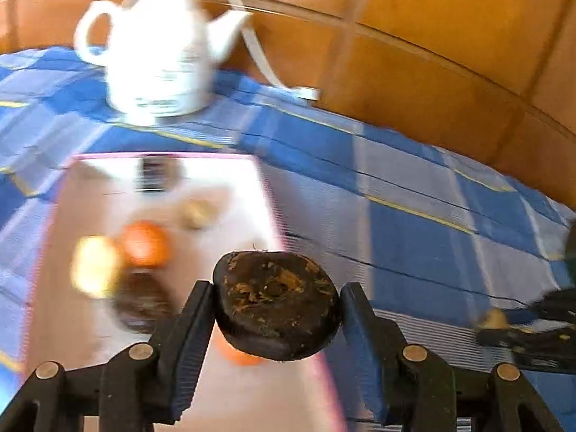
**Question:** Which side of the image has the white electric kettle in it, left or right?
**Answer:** left

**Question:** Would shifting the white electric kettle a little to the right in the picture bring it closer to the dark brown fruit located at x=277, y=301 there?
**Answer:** yes

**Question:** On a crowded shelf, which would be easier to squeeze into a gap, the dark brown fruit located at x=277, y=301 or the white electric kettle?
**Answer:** the dark brown fruit

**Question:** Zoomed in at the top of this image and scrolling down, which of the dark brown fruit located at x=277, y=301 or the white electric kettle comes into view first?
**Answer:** the white electric kettle

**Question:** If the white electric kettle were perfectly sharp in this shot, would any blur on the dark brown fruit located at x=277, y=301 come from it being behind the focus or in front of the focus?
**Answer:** in front of the focus

